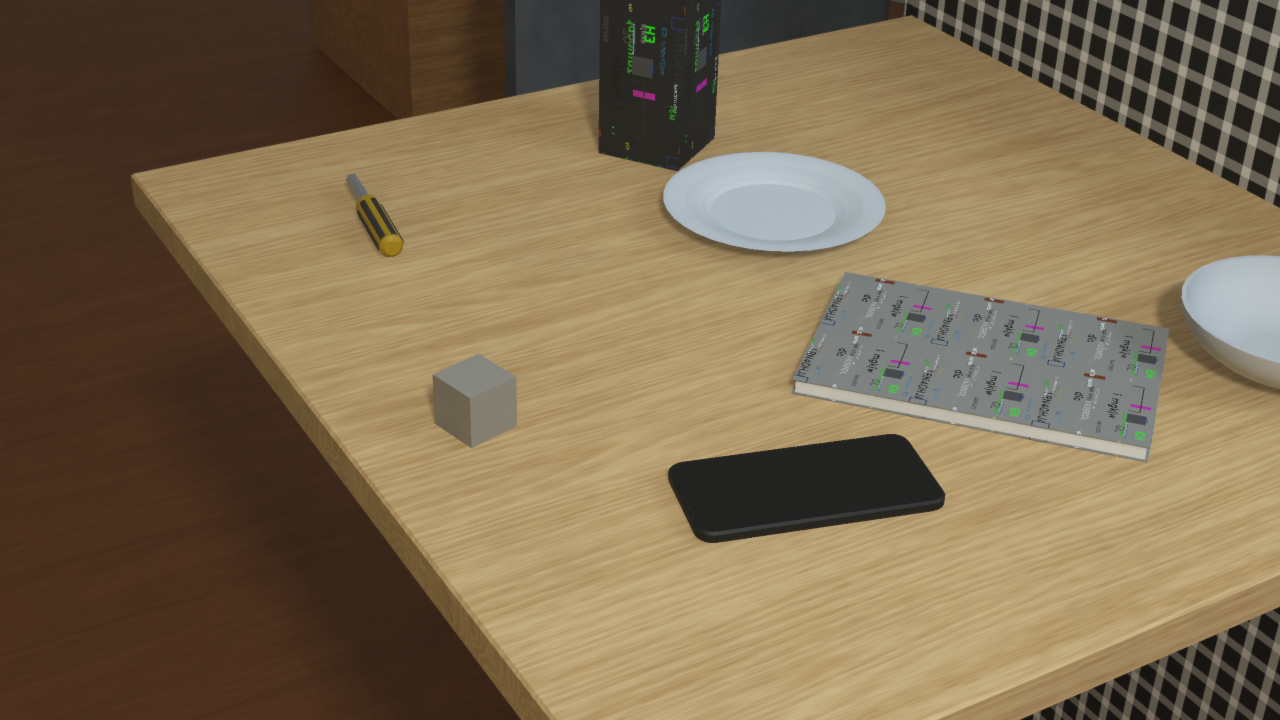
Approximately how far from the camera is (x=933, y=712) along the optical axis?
900 millimetres

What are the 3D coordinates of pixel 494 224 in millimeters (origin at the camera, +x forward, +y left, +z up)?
(1341, 108, 101)

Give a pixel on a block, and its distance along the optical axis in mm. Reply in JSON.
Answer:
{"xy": [475, 400], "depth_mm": 1074}

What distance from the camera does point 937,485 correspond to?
1.05 meters

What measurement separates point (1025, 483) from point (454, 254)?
0.45 m

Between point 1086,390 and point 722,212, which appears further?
point 722,212

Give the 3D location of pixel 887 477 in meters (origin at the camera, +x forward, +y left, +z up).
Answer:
(1.059, -0.146, -0.069)

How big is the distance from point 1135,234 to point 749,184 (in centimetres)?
29.4

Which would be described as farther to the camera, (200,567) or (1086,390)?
(200,567)

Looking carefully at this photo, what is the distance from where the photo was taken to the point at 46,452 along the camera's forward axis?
2692mm

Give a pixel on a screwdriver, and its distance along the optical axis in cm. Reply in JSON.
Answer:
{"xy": [375, 219], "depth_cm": 130.4}

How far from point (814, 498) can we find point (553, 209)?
41.3 centimetres

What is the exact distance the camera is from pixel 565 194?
1386 millimetres

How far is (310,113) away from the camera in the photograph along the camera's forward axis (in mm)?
3769

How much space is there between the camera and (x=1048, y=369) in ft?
3.81

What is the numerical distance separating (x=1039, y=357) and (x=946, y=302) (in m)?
0.09

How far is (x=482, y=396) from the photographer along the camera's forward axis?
1.08 meters

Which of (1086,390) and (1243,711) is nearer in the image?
(1086,390)

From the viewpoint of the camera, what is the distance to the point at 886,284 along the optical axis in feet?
4.11
